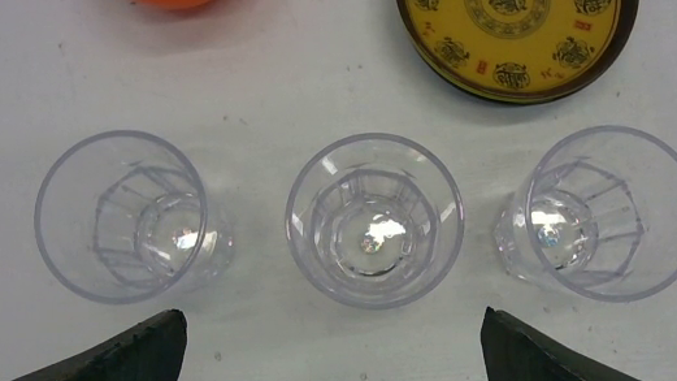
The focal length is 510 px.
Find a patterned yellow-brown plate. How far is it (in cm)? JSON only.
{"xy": [517, 25], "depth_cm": 31.8}
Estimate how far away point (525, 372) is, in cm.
11.4
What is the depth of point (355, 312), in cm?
32.0
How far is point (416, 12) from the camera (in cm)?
31.0
